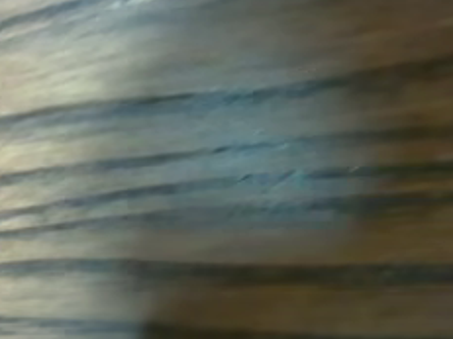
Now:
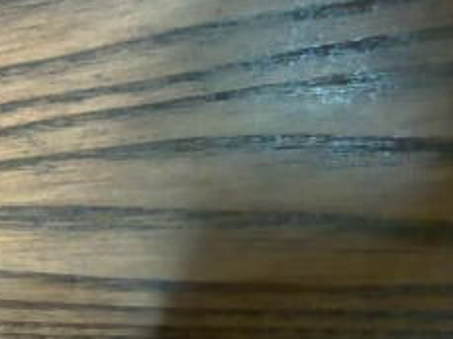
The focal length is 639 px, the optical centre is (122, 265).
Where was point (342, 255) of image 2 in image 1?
out of view
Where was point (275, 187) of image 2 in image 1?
[107, 301]
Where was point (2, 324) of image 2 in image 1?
out of view
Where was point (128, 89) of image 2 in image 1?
out of view
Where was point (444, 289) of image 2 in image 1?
out of view
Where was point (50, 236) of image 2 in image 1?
out of view
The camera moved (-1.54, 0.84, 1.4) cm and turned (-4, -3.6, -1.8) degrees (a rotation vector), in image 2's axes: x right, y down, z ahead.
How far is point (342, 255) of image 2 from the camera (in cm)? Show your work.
In image 1: out of view, so can't triangulate
Depth ≈ 7.9 cm
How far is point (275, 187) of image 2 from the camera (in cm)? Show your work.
In image 1: (107, 301)
Lens distortion: small
Without the rotation = (107, 301) rotated by (4, 3.6, 1.8) degrees = (147, 256)
Parallax in x = 147 - 275 = -128 px
Pixels from centre = 147 - 122 = 25 px
Depth = (focal length × move right - pixels from centre × move ahead) / parallax = (639 × (-1.54) - 25 × 1.4) / (-128) = (-984.06 - 35) / (-128) = -1019.06 / (-128) = 8.0 cm
